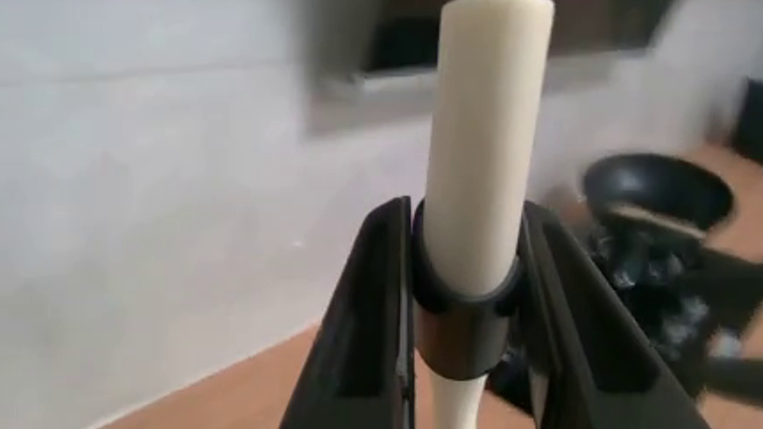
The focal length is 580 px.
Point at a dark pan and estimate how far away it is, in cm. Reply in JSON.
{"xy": [657, 189], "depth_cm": 107.3}
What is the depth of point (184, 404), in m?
0.71
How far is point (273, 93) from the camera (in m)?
0.69
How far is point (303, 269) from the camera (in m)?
0.85
